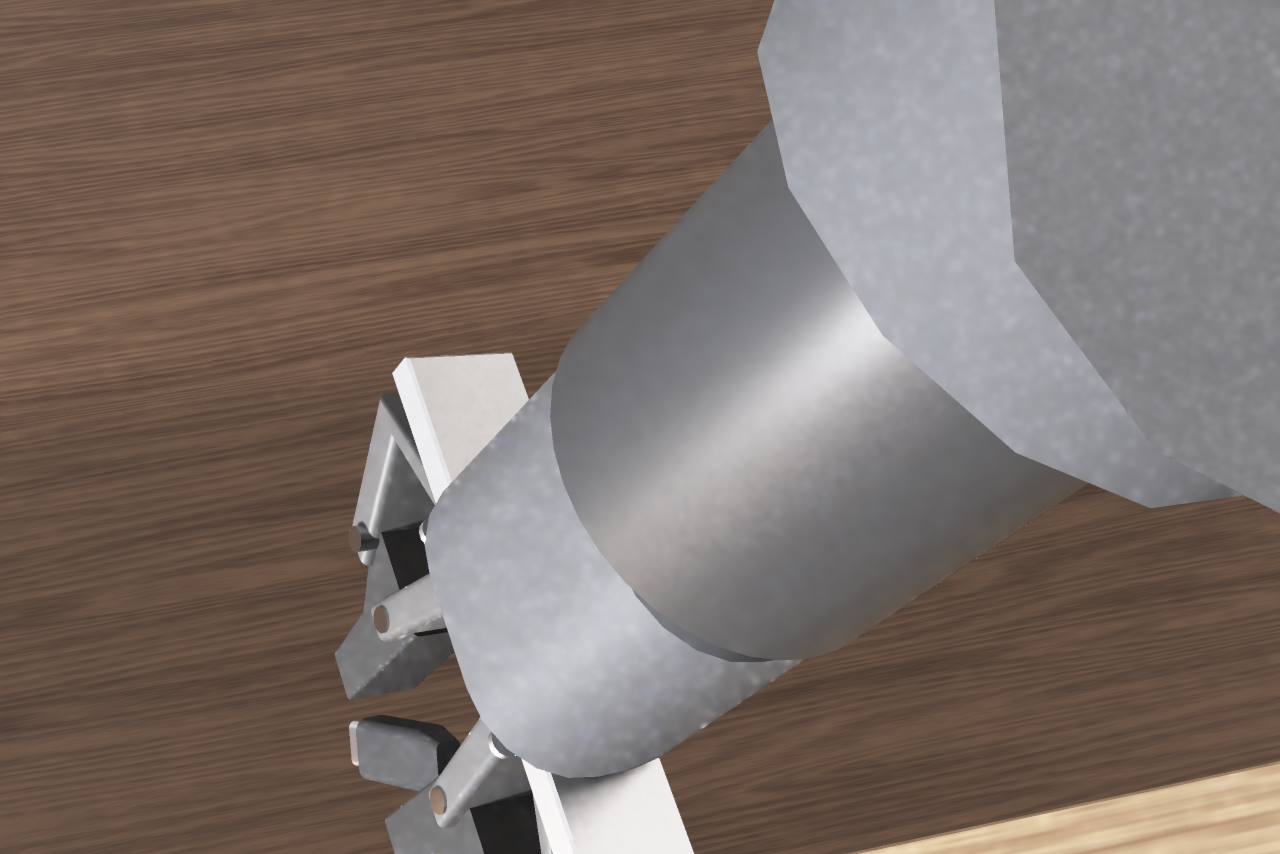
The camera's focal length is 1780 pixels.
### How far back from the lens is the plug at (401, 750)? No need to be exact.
31 centimetres

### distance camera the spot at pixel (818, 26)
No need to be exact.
17 centimetres

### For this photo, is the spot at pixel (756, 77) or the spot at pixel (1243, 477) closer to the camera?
the spot at pixel (1243, 477)

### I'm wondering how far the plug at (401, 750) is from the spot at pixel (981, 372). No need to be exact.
17 centimetres

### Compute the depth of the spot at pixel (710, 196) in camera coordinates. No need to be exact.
20 centimetres

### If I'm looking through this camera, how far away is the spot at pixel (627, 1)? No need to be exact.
227 centimetres

